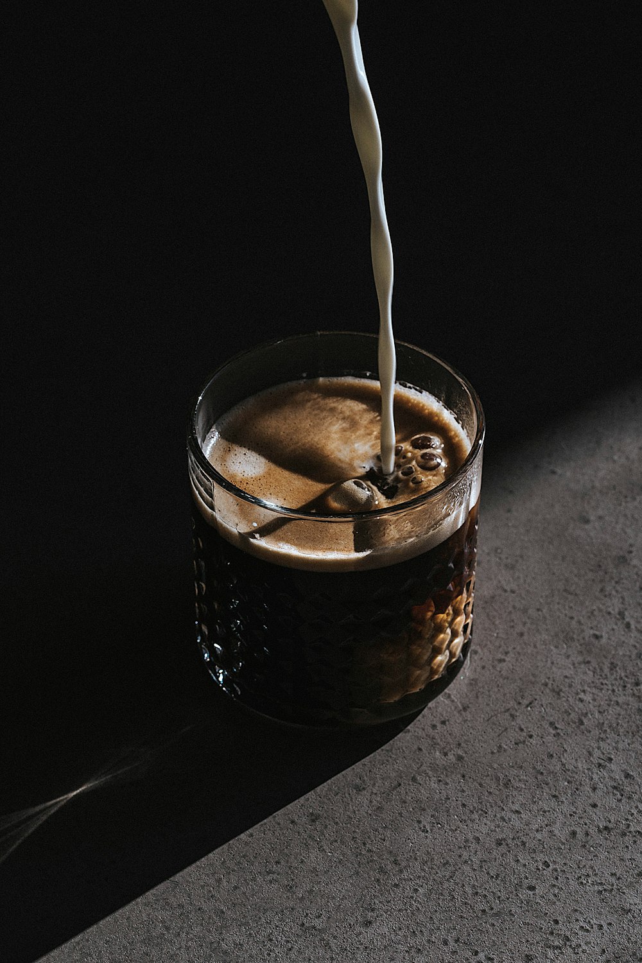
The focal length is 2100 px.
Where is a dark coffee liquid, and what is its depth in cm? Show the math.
Position in the image: (333, 629)
Endpoints: (198, 629), (470, 629)
Apparent size = 470 - 198 = 272 px
Real size ~ 7.8 cm
Depth = focal length * real size / apparent size = 2100 * 7.8 / 272 = 60.2 cm
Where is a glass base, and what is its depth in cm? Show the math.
Position in the image: (345, 714)
Endpoints: (234, 701), (455, 678)
Apparent size = sqrt((455 - 234)**2 + (701 - 678)**2) = 222 px
Real size ~ 6.5 cm
Depth = focal length * real size / apparent size = 2100 * 6.5 / 222 = 61.5 cm
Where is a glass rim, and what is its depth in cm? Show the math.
Position in the image: (343, 515)
Endpoints: (188, 434), (482, 443)
Apparent size = sqrt((482 - 188)**2 + (443 - 434)**2) = 294 px
Real size ~ 8.1 cm
Depth = focal length * real size / apparent size = 2100 * 8.1 / 294 = 57.9 cm
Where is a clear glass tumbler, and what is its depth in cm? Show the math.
Position in the image: (306, 571)
Endpoints: (326, 331), (338, 724)
Apparent size = sqrt((338 - 326)**2 + (724 - 331)**2) = 393 px
Real size ~ 11.2 cm
Depth = focal length * real size / apparent size = 2100 * 11.2 / 393 = 59.8 cm
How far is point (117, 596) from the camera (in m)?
0.663
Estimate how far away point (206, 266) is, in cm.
79.7
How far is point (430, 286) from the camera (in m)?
0.788
